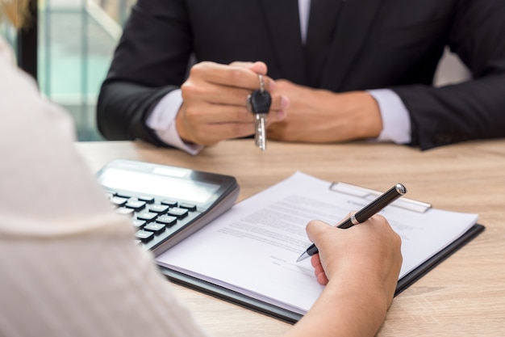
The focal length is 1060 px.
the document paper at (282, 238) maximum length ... 319 mm
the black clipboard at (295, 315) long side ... 291 mm
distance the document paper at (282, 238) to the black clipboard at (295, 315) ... 143 mm
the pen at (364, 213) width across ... 11 mm
